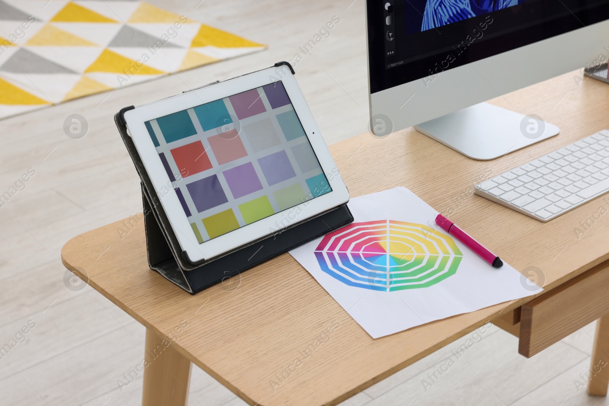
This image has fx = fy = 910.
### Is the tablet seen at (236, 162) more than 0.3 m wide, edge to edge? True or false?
false

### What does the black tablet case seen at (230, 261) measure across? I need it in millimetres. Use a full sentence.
The physical width of the black tablet case seen at (230, 261) comes out to 232 mm.

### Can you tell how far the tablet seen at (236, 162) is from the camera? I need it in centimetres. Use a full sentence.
The estimated depth of the tablet seen at (236, 162) from the camera is 103.1 cm.

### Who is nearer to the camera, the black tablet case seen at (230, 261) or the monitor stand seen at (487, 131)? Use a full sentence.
Comparing how far the black tablet case seen at (230, 261) and the monitor stand seen at (487, 131) are from the camera, the nearer is the black tablet case.

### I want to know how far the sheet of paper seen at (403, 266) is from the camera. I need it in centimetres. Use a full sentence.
The camera is separated from the sheet of paper seen at (403, 266) by 101.5 cm.

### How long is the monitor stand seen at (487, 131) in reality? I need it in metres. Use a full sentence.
The overall length of the monitor stand seen at (487, 131) works out to 0.203 m.

